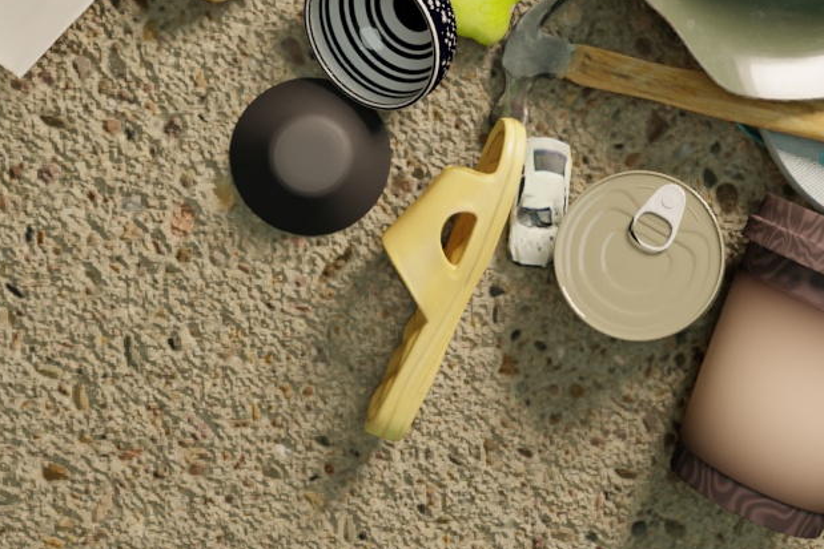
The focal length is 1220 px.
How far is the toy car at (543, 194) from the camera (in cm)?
97.1
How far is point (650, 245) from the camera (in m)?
0.907
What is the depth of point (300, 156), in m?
0.903
